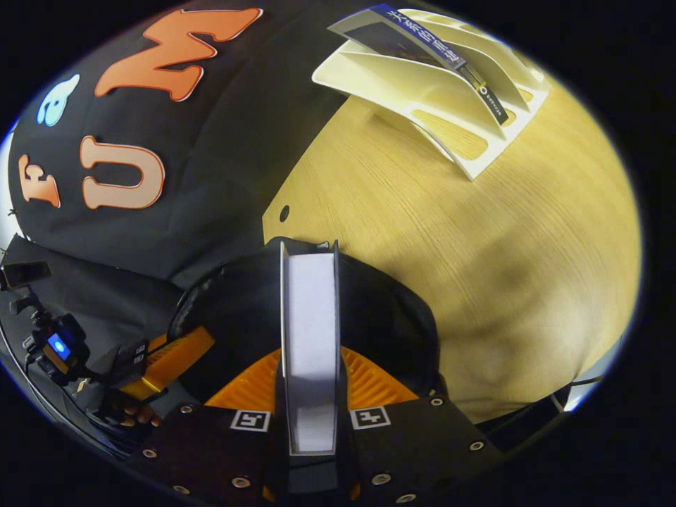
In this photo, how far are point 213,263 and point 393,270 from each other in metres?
0.807

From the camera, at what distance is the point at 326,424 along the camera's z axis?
0.330 feet

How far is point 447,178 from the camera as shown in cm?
27.2

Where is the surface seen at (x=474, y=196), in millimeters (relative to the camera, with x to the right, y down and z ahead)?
(176, -81, 240)

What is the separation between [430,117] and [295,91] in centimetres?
34.3

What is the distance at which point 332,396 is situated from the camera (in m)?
0.107

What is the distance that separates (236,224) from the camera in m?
0.757

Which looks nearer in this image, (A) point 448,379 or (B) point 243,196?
(A) point 448,379

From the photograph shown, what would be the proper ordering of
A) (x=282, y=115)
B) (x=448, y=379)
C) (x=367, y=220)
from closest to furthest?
(x=448, y=379)
(x=367, y=220)
(x=282, y=115)

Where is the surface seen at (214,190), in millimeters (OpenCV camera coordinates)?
(-369, -224, 589)

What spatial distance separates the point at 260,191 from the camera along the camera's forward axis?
67.9 centimetres

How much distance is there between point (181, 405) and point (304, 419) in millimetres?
79

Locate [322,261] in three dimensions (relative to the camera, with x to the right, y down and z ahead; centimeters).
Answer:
(-0.9, 0.5, 13.3)

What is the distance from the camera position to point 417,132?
277 millimetres

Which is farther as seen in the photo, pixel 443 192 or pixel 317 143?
pixel 317 143

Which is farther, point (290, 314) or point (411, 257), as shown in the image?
point (411, 257)

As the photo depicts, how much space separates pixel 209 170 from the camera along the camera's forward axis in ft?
1.702

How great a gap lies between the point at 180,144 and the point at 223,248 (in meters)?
0.528

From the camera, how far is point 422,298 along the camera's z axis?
0.906 feet

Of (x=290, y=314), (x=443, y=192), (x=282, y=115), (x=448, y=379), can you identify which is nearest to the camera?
(x=290, y=314)

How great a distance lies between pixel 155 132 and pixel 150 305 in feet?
2.425

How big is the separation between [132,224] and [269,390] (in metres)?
0.812

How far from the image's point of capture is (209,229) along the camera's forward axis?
28.22 inches
